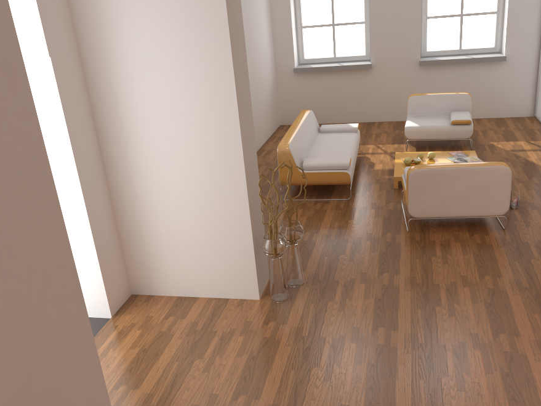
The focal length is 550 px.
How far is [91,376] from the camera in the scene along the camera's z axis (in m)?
2.03

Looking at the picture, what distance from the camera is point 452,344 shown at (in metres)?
3.58

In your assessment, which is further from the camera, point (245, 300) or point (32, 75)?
point (245, 300)

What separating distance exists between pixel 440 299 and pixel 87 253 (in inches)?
106

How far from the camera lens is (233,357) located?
3.67 m

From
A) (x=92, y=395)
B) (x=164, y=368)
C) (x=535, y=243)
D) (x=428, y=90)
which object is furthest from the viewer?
(x=428, y=90)

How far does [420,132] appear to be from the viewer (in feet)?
25.0

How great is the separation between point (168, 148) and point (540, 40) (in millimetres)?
7015

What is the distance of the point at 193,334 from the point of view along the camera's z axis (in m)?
3.97

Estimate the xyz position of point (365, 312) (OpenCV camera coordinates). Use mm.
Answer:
(705, 815, 4034)

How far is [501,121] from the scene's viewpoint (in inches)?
349

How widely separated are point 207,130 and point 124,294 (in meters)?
1.59

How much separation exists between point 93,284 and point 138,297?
0.45 m

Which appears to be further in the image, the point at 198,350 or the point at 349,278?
the point at 349,278

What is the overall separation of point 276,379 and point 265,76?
20.9 feet

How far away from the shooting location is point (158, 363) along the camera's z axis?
3690 millimetres

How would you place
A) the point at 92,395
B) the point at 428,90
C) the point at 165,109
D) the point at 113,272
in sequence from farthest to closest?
the point at 428,90 → the point at 113,272 → the point at 165,109 → the point at 92,395

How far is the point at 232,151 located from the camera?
3927 millimetres

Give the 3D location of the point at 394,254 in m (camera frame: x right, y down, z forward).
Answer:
(1.11, 0.46, 4.85)

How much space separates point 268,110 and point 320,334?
5876mm

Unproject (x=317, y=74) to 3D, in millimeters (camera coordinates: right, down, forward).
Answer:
(811, -2217, 9500)

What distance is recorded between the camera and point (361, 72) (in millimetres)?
9310

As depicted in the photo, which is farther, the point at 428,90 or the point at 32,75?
the point at 428,90
